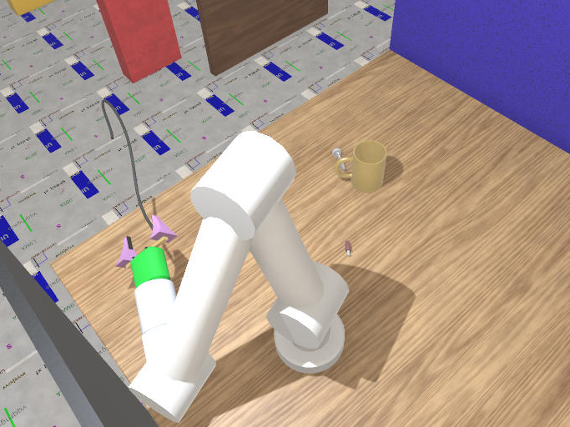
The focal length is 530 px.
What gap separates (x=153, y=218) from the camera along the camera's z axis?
0.891 meters

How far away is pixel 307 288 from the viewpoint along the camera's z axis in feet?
2.387

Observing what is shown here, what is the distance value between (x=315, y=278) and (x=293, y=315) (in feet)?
0.200

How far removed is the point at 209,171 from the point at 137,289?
32.2cm

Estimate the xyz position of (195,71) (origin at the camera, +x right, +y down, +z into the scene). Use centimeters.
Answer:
(-47.7, -76.0, 280.0)

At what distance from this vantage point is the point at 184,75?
278.3 cm

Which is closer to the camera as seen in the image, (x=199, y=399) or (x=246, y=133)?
(x=246, y=133)

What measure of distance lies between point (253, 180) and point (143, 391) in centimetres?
35.9

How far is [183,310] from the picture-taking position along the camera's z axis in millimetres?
696

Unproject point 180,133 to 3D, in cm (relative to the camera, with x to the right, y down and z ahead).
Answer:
(-50.1, -38.7, 252.2)

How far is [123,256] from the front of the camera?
906mm

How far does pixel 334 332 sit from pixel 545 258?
42.7cm

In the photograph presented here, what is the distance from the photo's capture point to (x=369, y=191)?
3.562ft

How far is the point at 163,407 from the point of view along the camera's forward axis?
0.731 meters

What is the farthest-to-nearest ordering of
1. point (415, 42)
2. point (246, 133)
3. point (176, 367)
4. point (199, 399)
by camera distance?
point (415, 42) → point (199, 399) → point (176, 367) → point (246, 133)

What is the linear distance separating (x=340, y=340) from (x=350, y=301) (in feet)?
0.322

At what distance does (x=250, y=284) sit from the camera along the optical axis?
97.5 cm

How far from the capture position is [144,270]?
0.854 metres

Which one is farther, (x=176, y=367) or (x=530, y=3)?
(x=530, y=3)

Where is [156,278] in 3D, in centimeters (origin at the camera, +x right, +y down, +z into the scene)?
(-20.5, 10.3, 84.1)

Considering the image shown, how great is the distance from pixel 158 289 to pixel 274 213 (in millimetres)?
291

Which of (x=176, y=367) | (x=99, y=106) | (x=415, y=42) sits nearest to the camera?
(x=176, y=367)

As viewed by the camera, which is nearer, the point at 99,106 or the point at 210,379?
the point at 210,379
